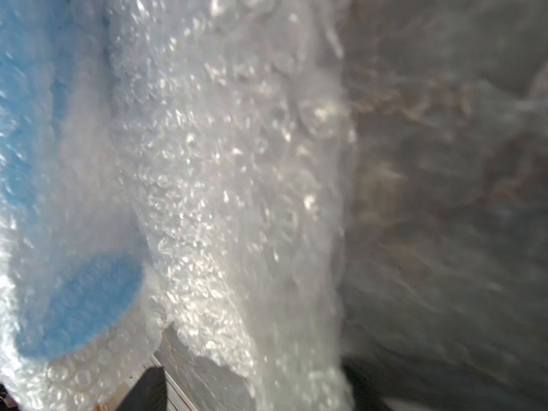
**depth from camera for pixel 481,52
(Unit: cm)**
5.0 centimeters

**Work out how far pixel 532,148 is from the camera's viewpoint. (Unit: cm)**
5.0 centimeters

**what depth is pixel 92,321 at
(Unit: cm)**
13.5 centimeters

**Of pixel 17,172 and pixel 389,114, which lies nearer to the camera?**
Pixel 389,114

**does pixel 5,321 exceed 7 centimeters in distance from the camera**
Yes

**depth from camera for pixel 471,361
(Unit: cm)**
6.9 centimeters

